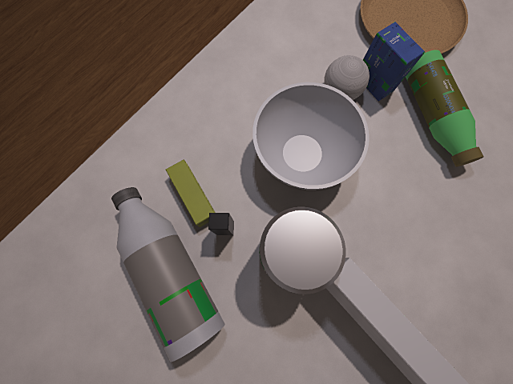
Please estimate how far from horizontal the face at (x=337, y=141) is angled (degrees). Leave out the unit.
52
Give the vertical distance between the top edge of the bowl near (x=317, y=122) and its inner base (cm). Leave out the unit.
6.0
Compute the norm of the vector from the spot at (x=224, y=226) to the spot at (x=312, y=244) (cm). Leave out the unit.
9.4
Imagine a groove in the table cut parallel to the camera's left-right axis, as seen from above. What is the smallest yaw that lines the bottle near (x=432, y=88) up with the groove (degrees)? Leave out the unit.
75
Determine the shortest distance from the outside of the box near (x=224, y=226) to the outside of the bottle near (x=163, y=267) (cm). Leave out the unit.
3.6
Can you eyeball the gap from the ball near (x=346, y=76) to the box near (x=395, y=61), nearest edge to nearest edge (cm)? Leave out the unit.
0.6
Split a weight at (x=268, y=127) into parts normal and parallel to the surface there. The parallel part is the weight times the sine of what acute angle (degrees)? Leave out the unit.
60
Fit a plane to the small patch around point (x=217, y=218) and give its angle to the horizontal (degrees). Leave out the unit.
1
